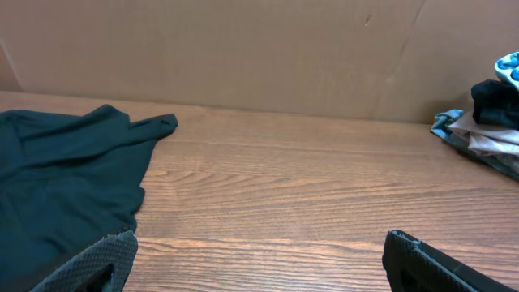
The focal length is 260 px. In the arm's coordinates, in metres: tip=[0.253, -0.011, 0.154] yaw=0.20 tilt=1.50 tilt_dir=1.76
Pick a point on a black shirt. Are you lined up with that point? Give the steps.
Black shirt: at (57, 186)
Where the gripper would land if lowered vertically: below the picture
Offset right in the picture ≈ -0.221 m
Offset up in the picture ≈ 0.175 m
Picture right, in the arm's axes = (cos(yaw), sin(yaw)) = (cos(0.20), sin(0.20)) = (0.980, 0.199)
Picture up, in the arm's axes = (-sin(yaw), cos(yaw)) = (-0.199, 0.980)
Move = offset right × picture right + offset up × picture up = -0.221 × (0.980, 0.199) + 0.175 × (-0.199, 0.980) = (-0.251, 0.128) m
Target = tip + move = (0.253, -0.011) + (-0.251, 0.128) = (0.002, 0.117) m
Distance to move = √((-0.251)² + 0.128²) = 0.282 m
Lined up (within 0.02 m)? 0.282 ≥ 0.02, so no
